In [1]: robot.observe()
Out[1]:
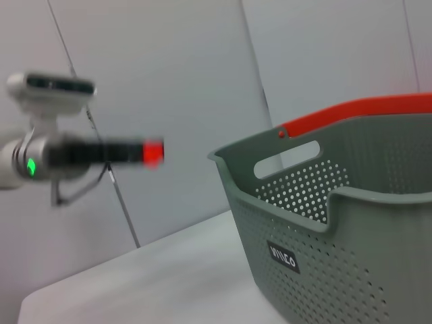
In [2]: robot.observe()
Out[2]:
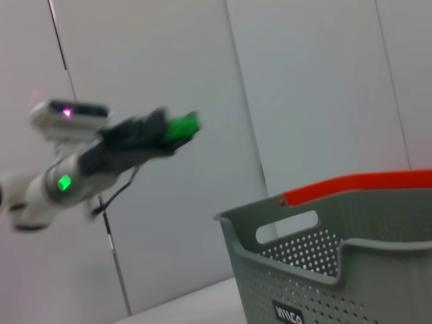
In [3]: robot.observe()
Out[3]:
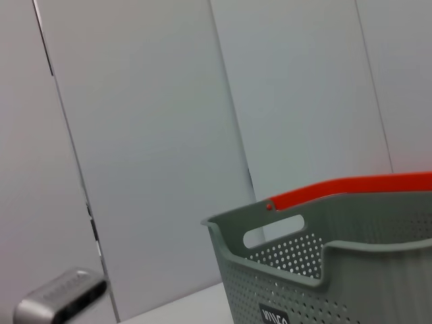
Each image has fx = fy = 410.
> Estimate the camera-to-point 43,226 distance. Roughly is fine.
80 cm.
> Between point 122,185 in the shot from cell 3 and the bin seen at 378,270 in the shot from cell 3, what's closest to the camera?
The bin seen at 378,270 in the shot from cell 3.
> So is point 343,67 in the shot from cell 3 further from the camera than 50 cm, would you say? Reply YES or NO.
YES.
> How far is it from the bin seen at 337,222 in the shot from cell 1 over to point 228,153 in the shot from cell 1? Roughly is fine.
28 cm.
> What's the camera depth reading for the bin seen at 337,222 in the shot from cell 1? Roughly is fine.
30 cm.
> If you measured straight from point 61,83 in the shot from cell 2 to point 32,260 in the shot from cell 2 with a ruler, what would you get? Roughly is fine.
35 cm.
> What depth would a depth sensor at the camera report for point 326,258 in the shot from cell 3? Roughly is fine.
32 cm.
